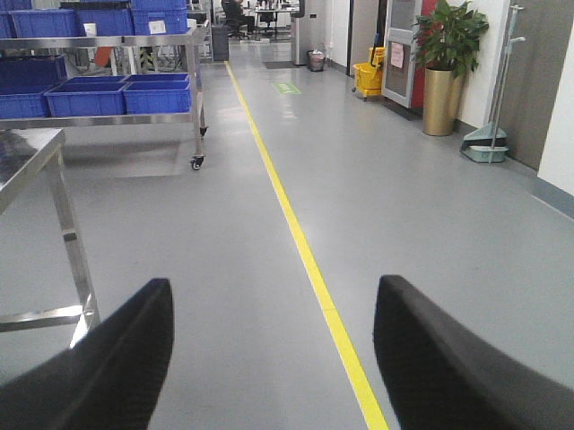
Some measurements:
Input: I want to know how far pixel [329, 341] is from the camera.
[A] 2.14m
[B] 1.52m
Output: B
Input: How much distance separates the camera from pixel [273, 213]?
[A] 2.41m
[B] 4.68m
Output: A
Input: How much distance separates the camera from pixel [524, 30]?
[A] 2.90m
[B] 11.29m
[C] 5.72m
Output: A
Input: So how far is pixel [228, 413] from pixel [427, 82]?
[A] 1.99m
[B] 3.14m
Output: B
